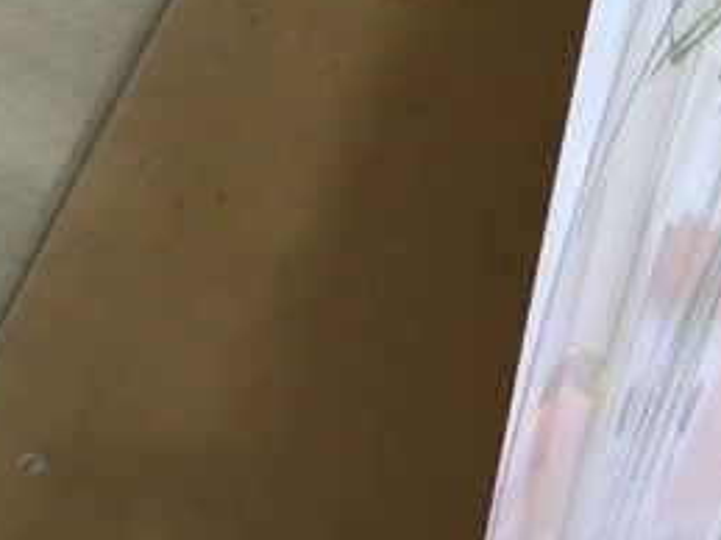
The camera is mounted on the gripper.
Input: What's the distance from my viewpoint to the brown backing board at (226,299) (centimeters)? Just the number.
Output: 20.5
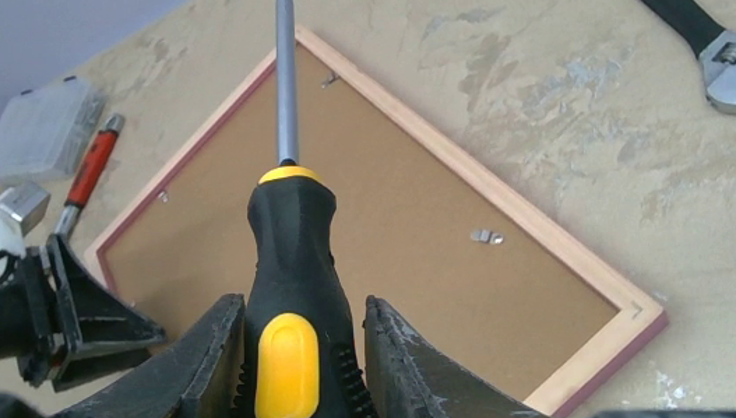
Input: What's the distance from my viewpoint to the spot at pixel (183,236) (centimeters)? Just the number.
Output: 57.8
